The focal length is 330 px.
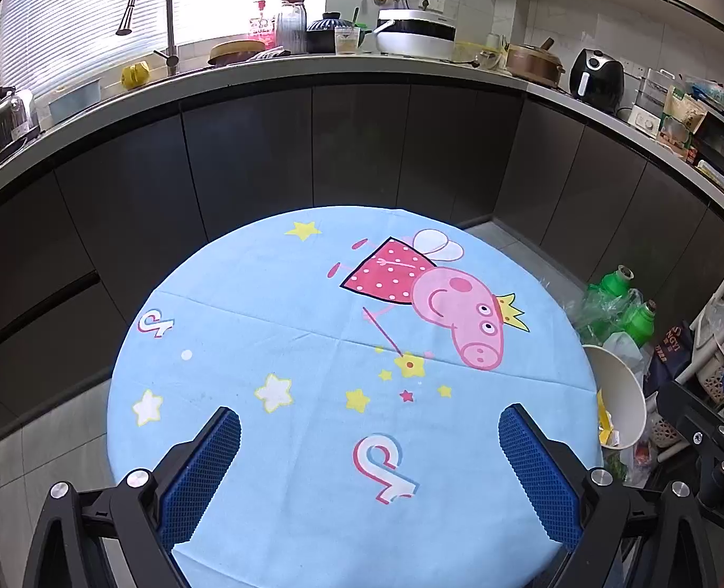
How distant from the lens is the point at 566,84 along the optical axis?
1.139m

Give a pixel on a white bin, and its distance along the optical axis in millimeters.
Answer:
(625, 390), 422 millimeters

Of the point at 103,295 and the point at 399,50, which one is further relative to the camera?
the point at 399,50

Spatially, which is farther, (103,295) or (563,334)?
(103,295)

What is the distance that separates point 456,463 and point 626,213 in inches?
52.02

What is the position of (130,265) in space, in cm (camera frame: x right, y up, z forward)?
(-63.1, 9.2, 72.1)

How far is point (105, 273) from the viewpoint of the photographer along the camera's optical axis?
0.682m

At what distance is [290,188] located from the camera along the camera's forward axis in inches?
35.28

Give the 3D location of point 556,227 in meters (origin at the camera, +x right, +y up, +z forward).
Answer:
(0.905, 0.331, 1.307)

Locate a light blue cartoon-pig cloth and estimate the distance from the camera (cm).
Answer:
(285, 337), 33.5 cm

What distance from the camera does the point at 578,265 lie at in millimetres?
1274

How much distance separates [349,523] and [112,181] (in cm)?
82.4

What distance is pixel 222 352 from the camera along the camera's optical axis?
1.040ft

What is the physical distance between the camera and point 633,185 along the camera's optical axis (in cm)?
89.4

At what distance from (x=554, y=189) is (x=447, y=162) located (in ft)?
1.766

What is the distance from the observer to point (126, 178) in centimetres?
59.1

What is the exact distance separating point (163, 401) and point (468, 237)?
466mm

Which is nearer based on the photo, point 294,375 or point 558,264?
point 294,375

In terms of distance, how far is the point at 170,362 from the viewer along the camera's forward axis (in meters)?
0.302
